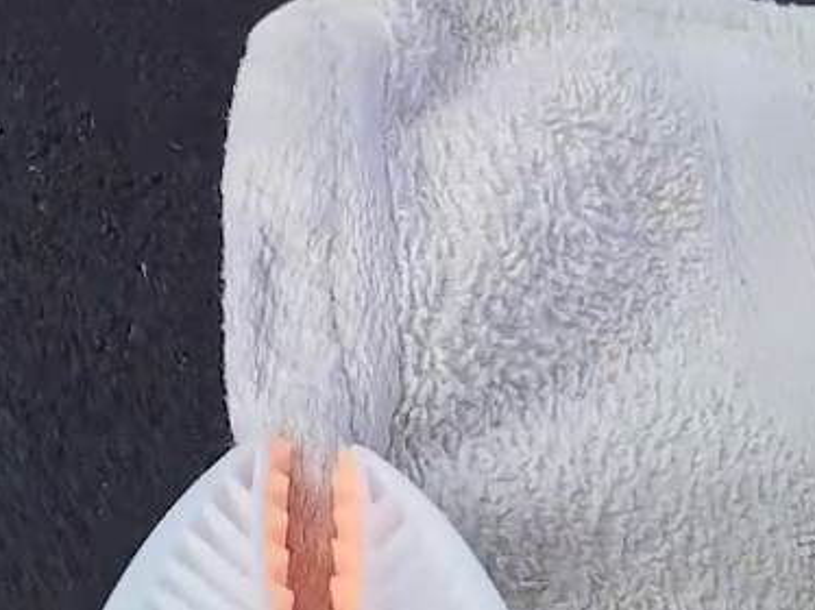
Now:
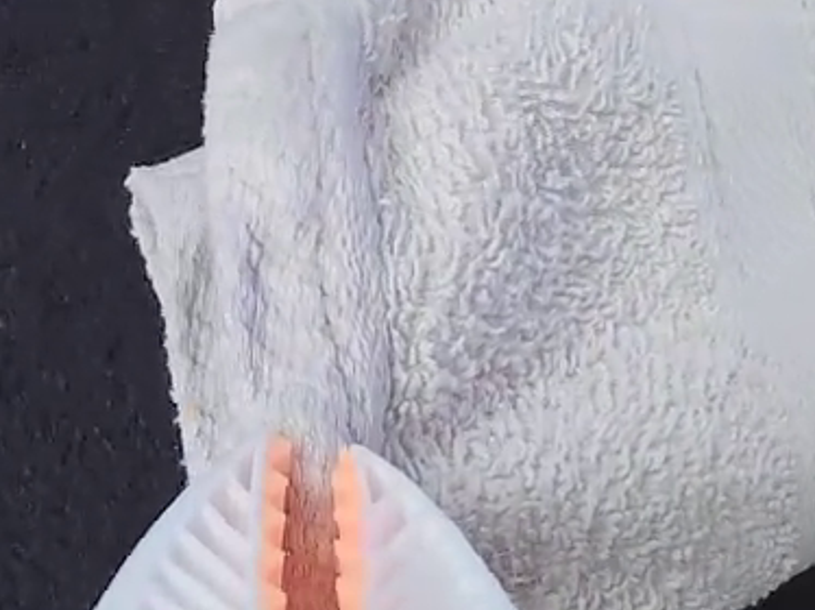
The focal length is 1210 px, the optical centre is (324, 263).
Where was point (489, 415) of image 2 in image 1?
moved
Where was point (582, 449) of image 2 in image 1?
moved
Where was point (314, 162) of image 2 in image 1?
moved
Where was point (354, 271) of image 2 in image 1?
moved
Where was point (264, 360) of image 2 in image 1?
moved
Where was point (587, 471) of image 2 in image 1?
moved
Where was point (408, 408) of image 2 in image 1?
moved
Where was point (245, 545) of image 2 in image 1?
moved
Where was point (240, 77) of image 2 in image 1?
moved
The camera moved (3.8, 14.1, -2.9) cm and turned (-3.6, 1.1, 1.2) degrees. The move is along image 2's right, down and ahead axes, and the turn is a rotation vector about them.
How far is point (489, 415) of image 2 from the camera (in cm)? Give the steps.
Same point in image 1: it moved, so can't triangulate
Depth by eye ≈ 13.5 cm
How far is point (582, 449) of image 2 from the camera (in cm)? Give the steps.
Same point in image 1: it moved, so can't triangulate
Depth by eye ≈ 13.4 cm
